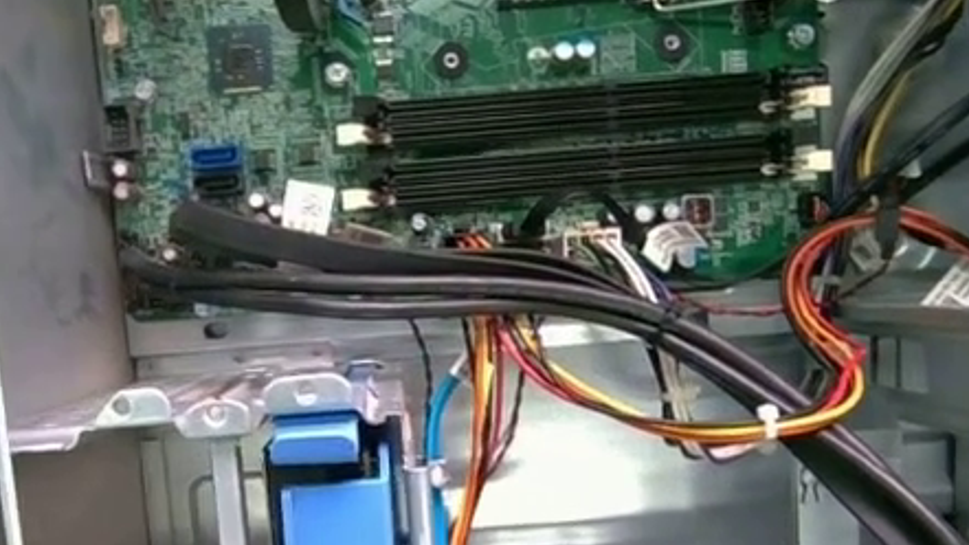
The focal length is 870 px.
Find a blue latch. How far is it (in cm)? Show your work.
Position in the image: (337, 524)
Endpoints: (279, 518), (393, 510)
Span in pixels = sqrt((393 - 279)^2 + (518 - 510)^2) = 114 px
Real span: about 2.2 cm
Depth = focal length * real span / span in pixels = 870 * 2.2 / 114 = 16.8 cm
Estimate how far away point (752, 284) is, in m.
0.302
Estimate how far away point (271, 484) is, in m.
0.174
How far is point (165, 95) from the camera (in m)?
0.297
